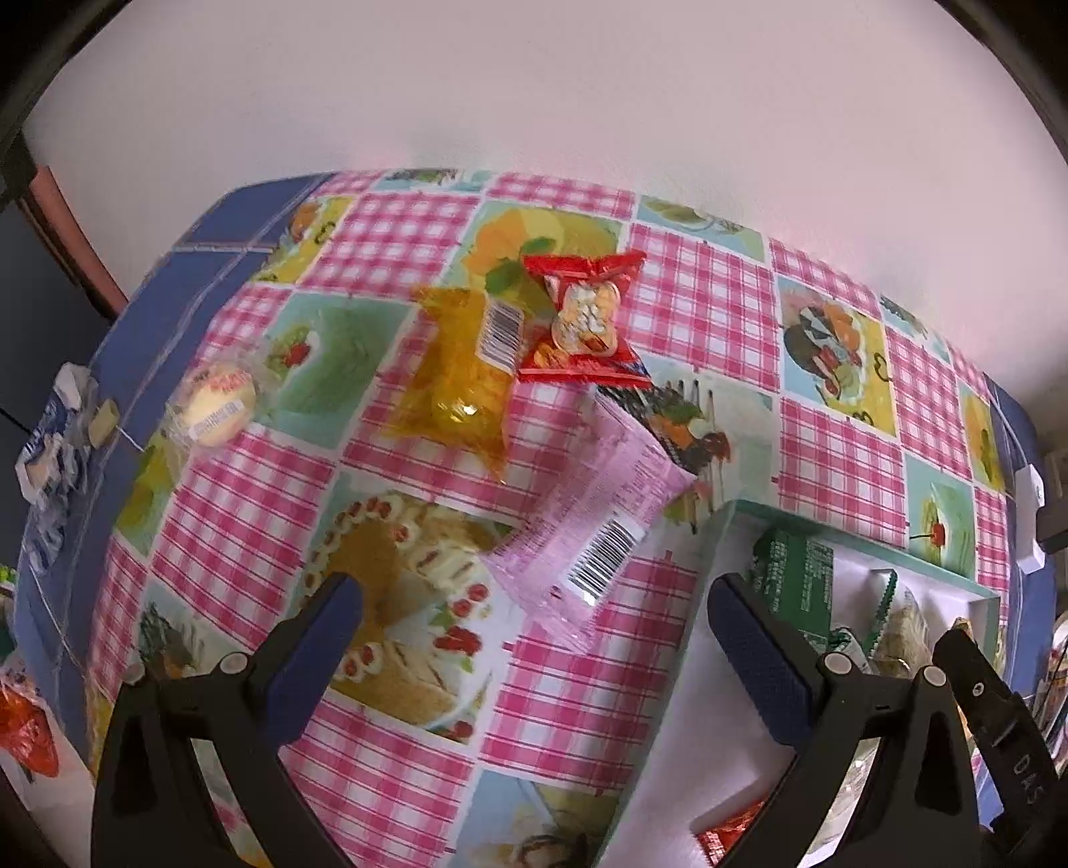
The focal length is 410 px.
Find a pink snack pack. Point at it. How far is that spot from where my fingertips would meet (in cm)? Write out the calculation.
Where the fingertips would meet: at (531, 565), depth ≈ 13.1 cm
Pink snack pack: at (558, 565), depth ≈ 16.4 cm
Ahead = object depth - fingertip depth = 16.4 - 13.1 = 3.3 cm
Right of the fingertips ≈ 1.1 cm
Down from the fingertips ≈ 0.9 cm
Distance = sqrt(ahead^2 + right^2 + down^2) = sqrt(3.3^2 + 1.1^2 + 0.9^2) = 3.6 cm
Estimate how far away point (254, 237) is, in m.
0.317
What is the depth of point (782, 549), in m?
0.168
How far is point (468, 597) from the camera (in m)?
0.189
